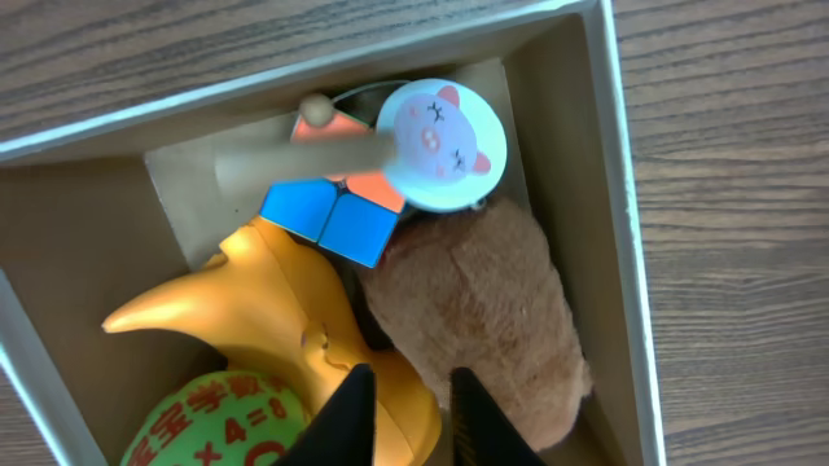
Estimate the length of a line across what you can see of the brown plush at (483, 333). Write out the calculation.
True size ≈ 6.0 cm
Endpoints: (408, 359), (566, 306)
Apparent size = √((566 - 408)² + (359 - 306)²) = 167 px
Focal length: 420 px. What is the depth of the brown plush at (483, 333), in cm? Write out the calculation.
Depth = focal length · true size / apparent size = 420 · 6.0 / 167 = 15.1 cm
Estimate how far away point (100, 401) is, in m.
0.142
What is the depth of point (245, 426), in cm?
13.3
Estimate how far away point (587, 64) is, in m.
0.112
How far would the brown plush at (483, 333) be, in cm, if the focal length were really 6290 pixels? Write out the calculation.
Depth = focal length · true size / apparent size = 6290 · 6.0 / 167 = 226.0 cm
